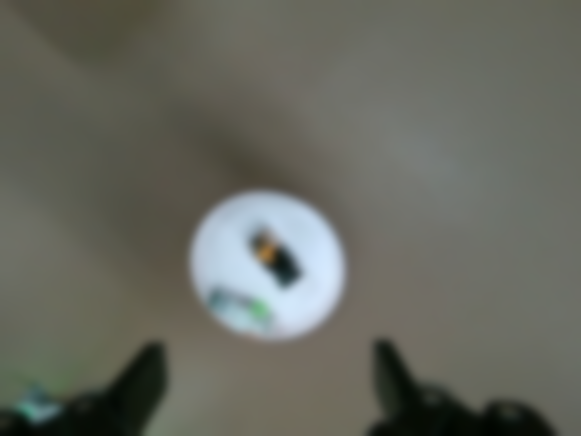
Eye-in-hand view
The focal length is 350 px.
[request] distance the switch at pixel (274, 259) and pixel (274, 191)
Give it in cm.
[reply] 8.0
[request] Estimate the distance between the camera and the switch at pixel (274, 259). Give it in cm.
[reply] 39.3
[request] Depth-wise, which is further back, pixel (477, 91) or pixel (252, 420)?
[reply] pixel (252, 420)
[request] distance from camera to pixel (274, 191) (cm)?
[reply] 41.4
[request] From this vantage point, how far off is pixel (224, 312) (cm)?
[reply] 42.4
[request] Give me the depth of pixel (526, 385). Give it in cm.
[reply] 42.5
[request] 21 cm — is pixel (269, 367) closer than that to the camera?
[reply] no
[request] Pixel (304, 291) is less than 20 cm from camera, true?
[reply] no
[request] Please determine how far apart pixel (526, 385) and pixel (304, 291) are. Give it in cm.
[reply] 29.4
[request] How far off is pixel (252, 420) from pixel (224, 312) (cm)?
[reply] 18.5
